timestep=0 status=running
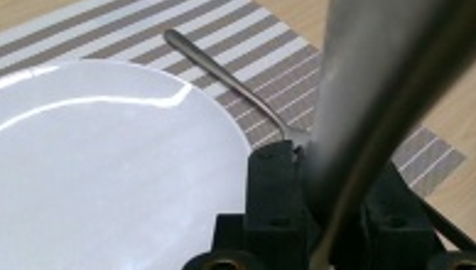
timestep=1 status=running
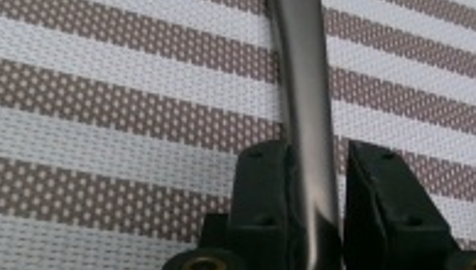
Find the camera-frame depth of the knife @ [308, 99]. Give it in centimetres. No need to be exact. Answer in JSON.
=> {"value_cm": 12}
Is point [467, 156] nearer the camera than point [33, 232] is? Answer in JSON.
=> {"value": false}
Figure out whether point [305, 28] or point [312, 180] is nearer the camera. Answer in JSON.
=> {"value": "point [312, 180]"}
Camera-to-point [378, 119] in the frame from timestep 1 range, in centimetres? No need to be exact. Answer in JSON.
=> {"value_cm": 14}
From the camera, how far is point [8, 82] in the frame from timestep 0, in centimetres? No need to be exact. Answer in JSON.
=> {"value_cm": 35}
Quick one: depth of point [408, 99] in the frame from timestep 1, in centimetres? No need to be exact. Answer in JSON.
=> {"value_cm": 15}
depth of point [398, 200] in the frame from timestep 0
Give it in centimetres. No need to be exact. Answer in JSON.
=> {"value_cm": 8}
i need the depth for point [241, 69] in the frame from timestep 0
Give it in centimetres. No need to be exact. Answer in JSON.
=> {"value_cm": 40}
